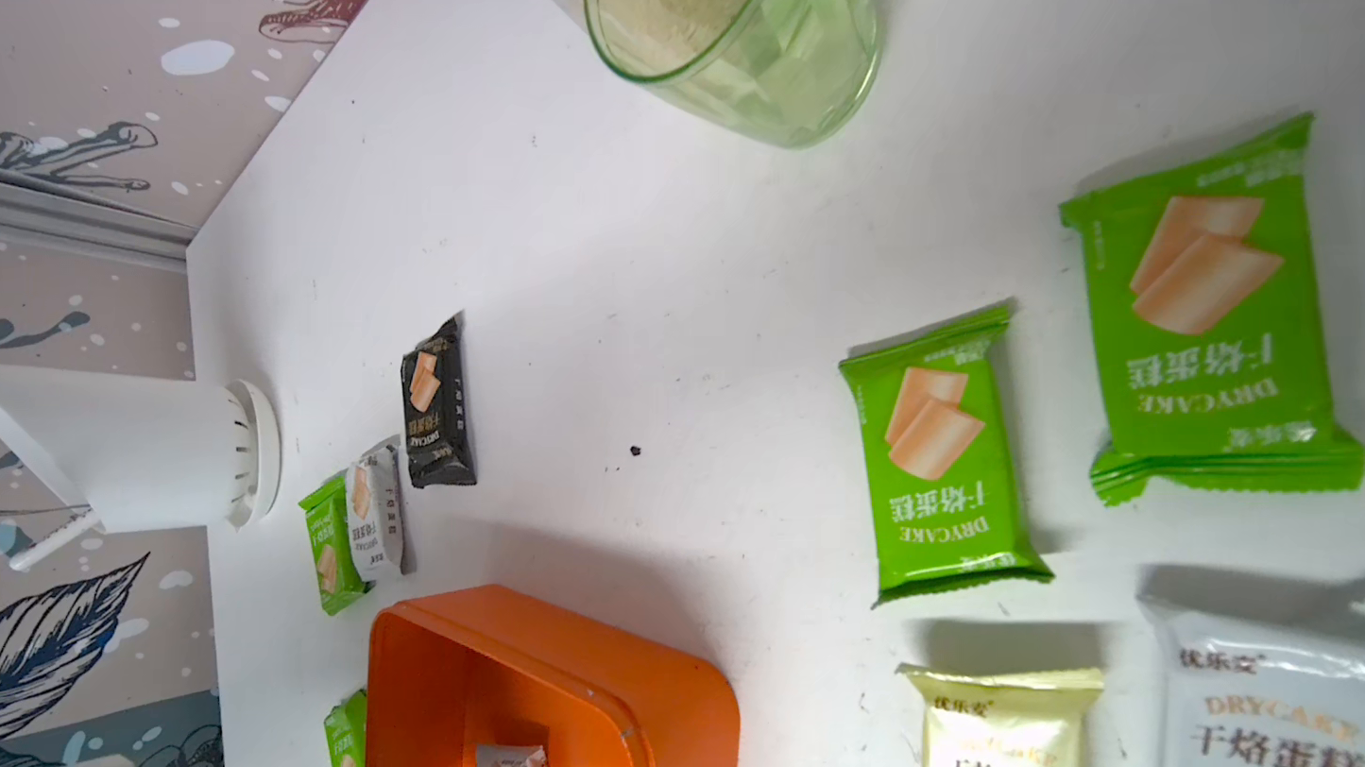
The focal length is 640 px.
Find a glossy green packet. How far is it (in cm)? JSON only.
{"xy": [1201, 281], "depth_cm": 15.7}
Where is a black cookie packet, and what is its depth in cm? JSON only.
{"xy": [439, 453], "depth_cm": 36.1}
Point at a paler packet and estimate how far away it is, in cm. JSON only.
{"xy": [999, 725], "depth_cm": 18.4}
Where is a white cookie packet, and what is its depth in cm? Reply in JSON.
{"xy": [1283, 733], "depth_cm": 14.8}
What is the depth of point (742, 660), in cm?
25.4
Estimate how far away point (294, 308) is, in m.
0.504
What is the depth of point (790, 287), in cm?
24.0
